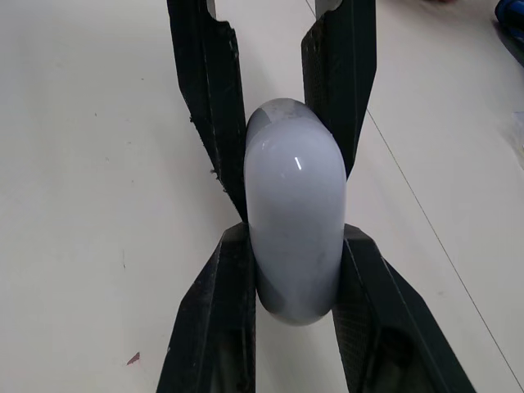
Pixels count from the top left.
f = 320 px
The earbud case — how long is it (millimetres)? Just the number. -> 55
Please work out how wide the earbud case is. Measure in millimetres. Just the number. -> 21
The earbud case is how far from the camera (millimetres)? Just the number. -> 65
